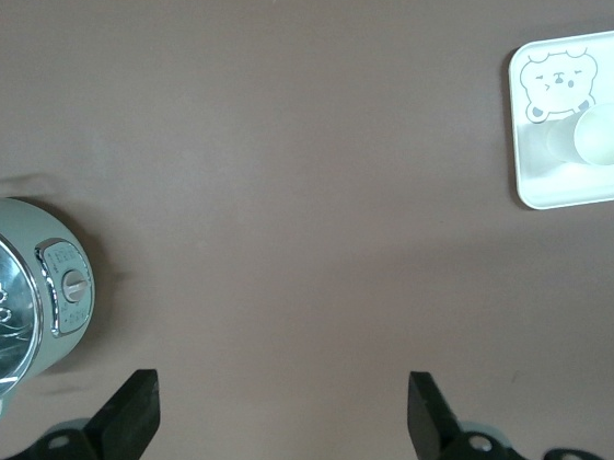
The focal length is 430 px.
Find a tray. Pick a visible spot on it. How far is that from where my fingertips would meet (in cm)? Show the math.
Where the fingertips would meet: pixel (283, 394), depth ≈ 16.4 cm
Tray: pixel (569, 191), depth ≈ 58.2 cm
Forward = object depth − fingertip depth = 58.2 − 16.4 = 41.8 cm
Right of the fingertips ≈ 36.9 cm
Down from the fingertips ≈ -12.1 cm
Distance = √(forward² + right² + down²) = √(41.8² + 36.9² + (-12.1)²) = 57.1 cm
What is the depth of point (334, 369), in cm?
62.1
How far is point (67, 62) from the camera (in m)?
0.571
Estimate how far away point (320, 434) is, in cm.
63.4
